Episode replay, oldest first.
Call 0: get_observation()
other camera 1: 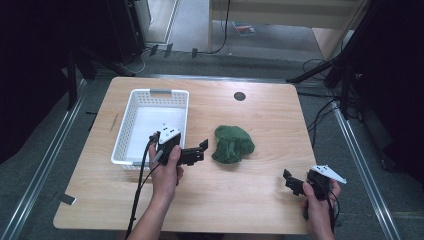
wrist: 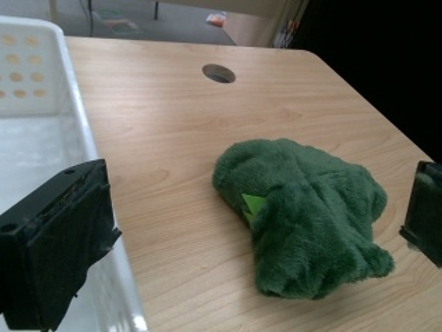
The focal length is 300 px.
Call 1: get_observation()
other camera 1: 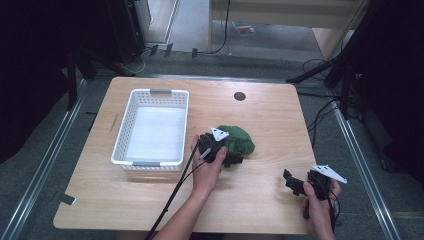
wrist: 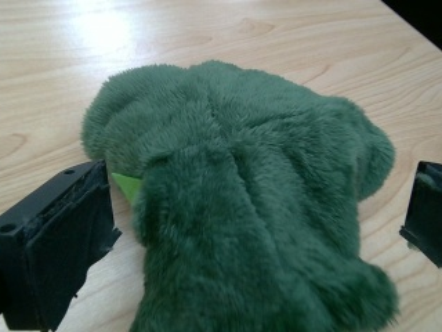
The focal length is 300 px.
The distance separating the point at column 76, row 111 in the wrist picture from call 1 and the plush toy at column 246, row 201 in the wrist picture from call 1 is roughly 139 mm.
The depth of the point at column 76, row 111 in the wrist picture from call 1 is 187 mm.
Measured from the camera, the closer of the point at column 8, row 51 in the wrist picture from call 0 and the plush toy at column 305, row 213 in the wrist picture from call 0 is the plush toy at column 305, row 213 in the wrist picture from call 0.
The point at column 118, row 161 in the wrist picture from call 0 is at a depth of 272 mm.
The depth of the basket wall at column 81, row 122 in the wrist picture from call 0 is 176 mm.
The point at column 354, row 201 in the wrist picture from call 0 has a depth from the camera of 226 mm.
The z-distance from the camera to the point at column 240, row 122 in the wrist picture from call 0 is 363 mm.
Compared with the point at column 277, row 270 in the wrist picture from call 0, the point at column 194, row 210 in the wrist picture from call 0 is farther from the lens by 58 mm.
